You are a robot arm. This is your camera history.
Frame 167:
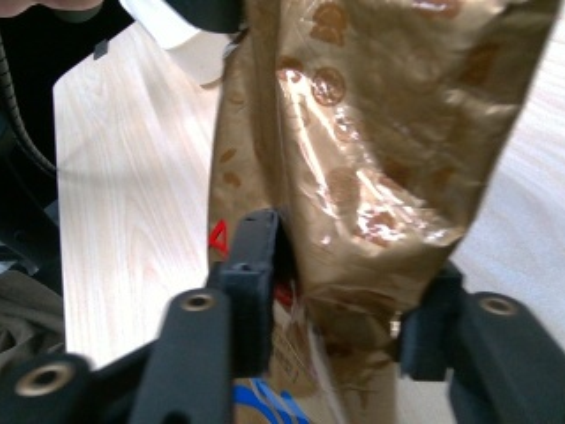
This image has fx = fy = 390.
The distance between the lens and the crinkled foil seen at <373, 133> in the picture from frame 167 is 63 mm.
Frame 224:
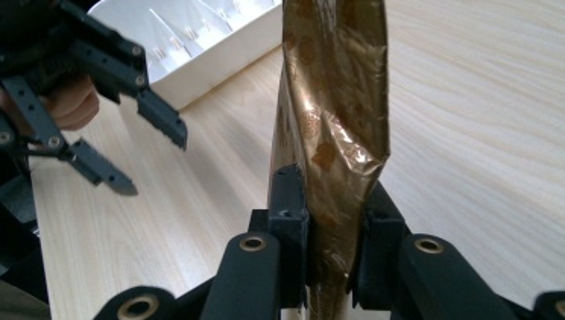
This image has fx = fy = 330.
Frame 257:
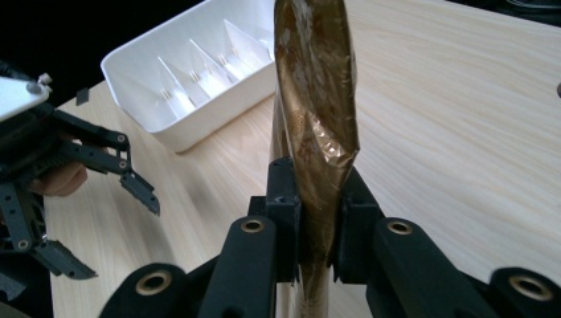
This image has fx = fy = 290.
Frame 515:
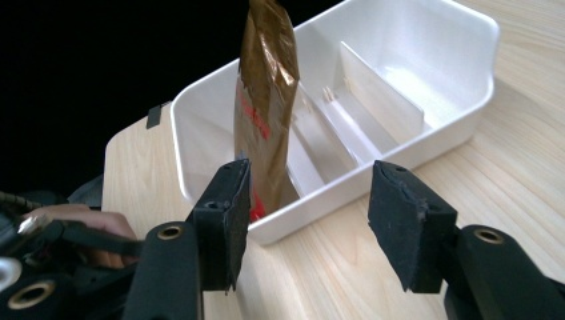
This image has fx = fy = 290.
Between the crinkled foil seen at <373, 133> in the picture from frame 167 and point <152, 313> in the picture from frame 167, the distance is 209 mm.
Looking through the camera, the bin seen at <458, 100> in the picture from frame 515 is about 253 mm away.
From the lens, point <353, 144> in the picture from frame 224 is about 71 mm away.
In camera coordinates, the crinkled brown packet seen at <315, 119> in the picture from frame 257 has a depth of 74 mm.
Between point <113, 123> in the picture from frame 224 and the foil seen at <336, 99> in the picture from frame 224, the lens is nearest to the foil seen at <336, 99> in the picture from frame 224.
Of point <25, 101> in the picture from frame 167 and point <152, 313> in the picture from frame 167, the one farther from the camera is point <25, 101> in the picture from frame 167.
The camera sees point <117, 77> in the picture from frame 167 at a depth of 469 mm.
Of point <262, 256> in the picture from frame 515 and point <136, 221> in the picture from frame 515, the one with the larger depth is point <136, 221> in the picture from frame 515.
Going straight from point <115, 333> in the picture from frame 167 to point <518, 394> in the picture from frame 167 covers 238 mm.
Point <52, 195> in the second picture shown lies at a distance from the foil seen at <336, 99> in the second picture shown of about 386 mm.
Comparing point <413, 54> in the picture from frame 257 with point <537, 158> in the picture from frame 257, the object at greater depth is point <413, 54> in the picture from frame 257.
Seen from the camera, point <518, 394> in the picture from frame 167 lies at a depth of 49 mm.
